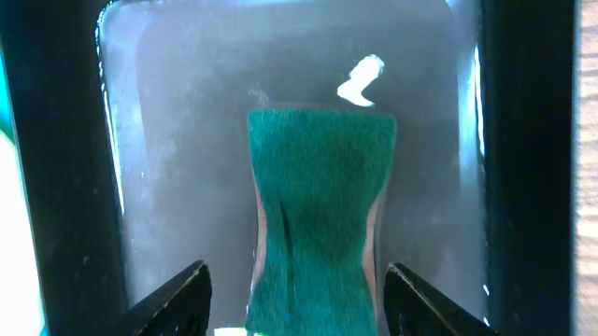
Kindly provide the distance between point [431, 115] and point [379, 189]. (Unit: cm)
4.5 cm
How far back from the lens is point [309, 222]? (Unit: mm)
114 mm
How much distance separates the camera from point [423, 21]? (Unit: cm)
12.9 cm
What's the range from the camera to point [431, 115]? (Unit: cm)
13.3 cm
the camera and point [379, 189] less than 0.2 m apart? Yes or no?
yes
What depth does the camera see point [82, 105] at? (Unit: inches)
5.3 in
